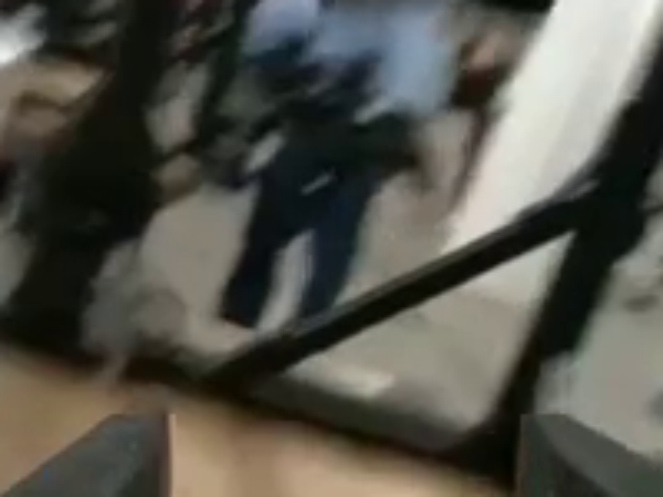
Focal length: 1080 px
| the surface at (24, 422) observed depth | 0.64 metres |
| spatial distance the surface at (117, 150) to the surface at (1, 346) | 0.17 metres |
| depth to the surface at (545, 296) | 0.85 metres |
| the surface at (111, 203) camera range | 0.73 metres |
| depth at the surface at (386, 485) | 0.78 metres |
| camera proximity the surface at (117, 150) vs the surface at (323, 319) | the surface at (117, 150) |
